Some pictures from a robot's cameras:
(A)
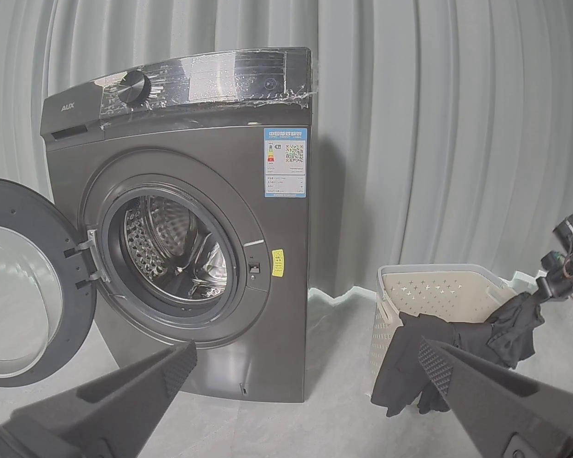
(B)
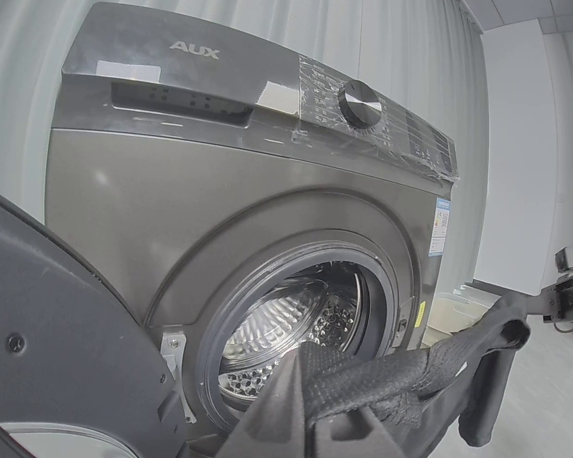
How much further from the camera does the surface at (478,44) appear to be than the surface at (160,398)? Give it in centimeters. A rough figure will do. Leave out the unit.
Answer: 153
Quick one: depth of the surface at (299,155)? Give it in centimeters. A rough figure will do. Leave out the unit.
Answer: 24
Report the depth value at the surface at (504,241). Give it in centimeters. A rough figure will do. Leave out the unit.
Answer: 174
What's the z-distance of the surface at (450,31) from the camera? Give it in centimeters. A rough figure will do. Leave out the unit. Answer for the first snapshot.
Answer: 64
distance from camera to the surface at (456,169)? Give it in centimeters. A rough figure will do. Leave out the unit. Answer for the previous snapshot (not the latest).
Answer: 90
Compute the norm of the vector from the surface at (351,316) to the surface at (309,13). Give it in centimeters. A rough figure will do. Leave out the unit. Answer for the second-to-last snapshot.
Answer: 125
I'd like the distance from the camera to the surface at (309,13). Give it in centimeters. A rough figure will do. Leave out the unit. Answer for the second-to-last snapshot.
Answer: 71
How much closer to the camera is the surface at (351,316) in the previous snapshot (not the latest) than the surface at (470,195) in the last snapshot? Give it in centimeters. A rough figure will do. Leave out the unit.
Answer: 71
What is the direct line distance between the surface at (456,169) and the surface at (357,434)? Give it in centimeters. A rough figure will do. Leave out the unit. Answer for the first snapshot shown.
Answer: 108
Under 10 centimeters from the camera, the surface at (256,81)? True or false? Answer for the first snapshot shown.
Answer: false
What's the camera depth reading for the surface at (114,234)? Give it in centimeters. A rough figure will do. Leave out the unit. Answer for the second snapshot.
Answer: 18
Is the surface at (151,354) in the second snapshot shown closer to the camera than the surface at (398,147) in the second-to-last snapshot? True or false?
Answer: true
